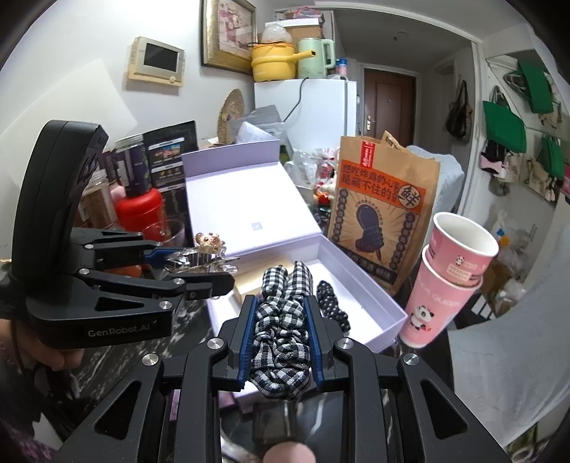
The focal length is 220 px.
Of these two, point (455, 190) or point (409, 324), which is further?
point (455, 190)

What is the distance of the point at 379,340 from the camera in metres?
0.224

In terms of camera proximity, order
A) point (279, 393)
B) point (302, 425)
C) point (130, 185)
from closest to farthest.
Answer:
point (279, 393) < point (302, 425) < point (130, 185)

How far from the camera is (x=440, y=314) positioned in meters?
0.194

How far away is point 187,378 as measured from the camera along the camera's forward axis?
0.184 feet

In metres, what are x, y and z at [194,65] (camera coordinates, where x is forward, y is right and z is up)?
(0.588, -0.332, 0.684)

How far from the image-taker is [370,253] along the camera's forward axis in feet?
1.096

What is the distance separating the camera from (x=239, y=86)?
3.021ft

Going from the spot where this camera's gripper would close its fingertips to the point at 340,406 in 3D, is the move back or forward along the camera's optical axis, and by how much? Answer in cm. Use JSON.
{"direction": "forward", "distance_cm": 6.5}

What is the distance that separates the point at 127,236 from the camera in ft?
0.509

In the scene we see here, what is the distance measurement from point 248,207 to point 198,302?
0.194 metres

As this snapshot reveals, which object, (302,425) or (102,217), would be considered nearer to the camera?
(302,425)

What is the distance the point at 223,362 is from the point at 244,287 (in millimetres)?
244

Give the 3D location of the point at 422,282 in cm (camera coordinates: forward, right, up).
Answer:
(21.0, 16.1, -4.5)

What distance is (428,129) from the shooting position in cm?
233.2

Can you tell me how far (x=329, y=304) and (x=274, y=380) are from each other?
23.1 centimetres

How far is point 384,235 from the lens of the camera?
12.07 inches

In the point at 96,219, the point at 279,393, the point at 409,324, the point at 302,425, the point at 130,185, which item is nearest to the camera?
the point at 279,393

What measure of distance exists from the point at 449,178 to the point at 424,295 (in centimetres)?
39.6

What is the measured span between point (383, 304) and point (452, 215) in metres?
0.150

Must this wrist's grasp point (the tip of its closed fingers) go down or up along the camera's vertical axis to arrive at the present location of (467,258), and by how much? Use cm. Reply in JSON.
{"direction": "up", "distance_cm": 2.3}

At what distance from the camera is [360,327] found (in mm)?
286

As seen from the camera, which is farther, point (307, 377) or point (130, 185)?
point (130, 185)

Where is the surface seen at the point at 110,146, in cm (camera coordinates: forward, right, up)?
(36.5, -40.1, 22.7)

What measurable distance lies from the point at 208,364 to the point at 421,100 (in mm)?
4008

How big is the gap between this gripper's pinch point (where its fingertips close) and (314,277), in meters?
0.260

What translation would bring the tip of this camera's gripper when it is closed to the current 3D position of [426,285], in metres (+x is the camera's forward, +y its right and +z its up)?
(0.073, 0.161, -0.010)
